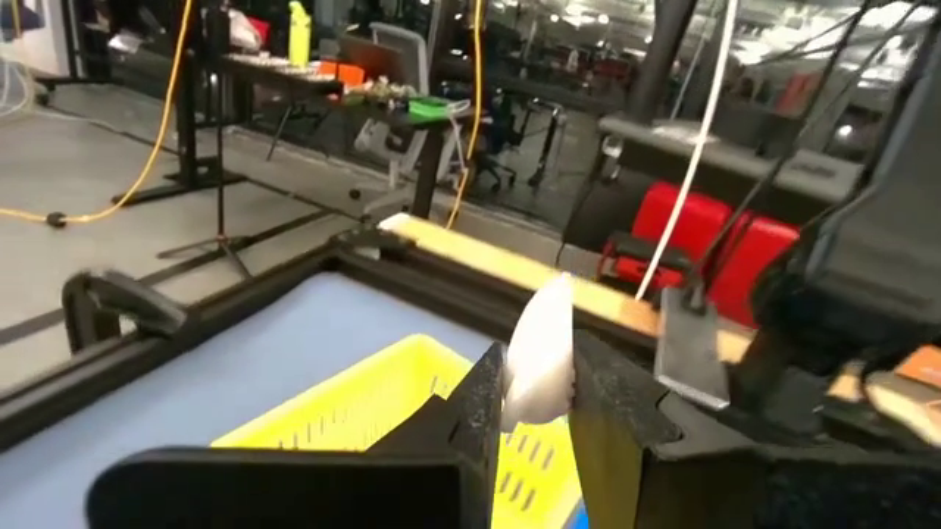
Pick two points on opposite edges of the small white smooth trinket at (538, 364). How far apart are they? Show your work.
Physical span ~ 3.1 cm
Edge pixels: (535, 424), (544, 283)
Span in the image = sqrt((544 - 535)**2 + (424 - 283)**2) = 141 px
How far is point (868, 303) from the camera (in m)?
0.265
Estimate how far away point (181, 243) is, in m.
2.007
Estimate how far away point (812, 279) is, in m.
0.276
